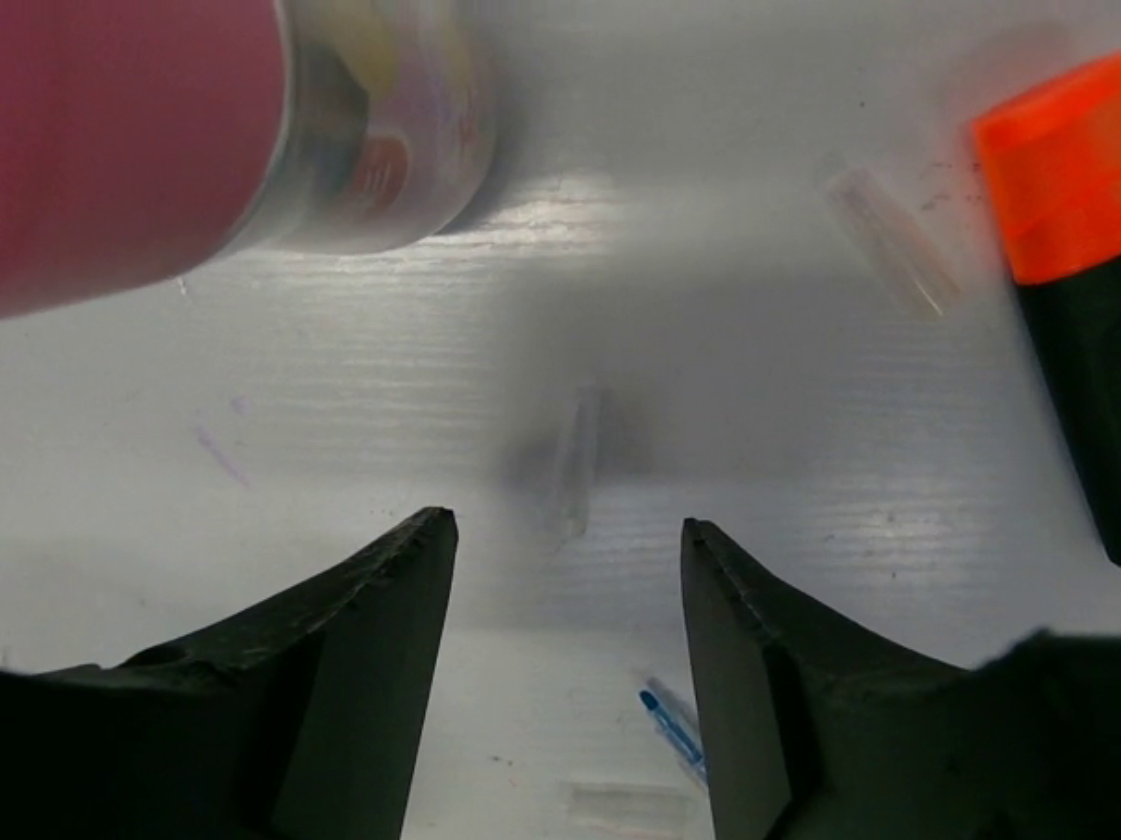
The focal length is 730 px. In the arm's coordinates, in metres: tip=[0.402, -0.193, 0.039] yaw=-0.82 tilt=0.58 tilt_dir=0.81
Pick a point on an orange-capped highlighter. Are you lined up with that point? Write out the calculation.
Orange-capped highlighter: pixel (1083, 217)
Spot straight below the gripper: (571, 489)
Error right in the image ~ 0.094 m
Error up in the image ~ 0.063 m
Image right, in the arm's axes = (cos(yaw), sin(yaw)) = (cos(-0.82), sin(-0.82)) = (0.682, -0.731)
Image up, in the arm's axes = (-sin(yaw), cos(yaw)) = (0.731, 0.682)
Move = error right * image right + error up * image up = 0.094 * (0.682, -0.731) + 0.063 * (0.731, 0.682) = (0.110, -0.026) m
New position = tip + move = (0.402, -0.193) + (0.110, -0.026) = (0.512, -0.219) m
Distance to move = sqrt(0.110**2 + (-0.026)**2) = 0.113 m
Lined up (within 0.02 m)? 0.113 >= 0.02, so no
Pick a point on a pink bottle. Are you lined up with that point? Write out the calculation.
Pink bottle: pixel (178, 134)
Spot straight below the gripper: (571, 489)
Error right in the image ~ -0.019 m
Error up in the image ~ 0.067 m
Image right, in the arm's axes = (cos(yaw), sin(yaw)) = (cos(-0.82), sin(-0.82)) = (0.682, -0.731)
Image up, in the arm's axes = (-sin(yaw), cos(yaw)) = (0.731, 0.682)
Move = error right * image right + error up * image up = -0.019 * (0.682, -0.731) + 0.067 * (0.731, 0.682) = (0.036, 0.060) m
New position = tip + move = (0.402, -0.193) + (0.036, 0.060) = (0.438, -0.133) m
Distance to move = sqrt(0.036**2 + 0.060**2) = 0.070 m
Lined up (within 0.02 m)? 0.070 >= 0.02, so no
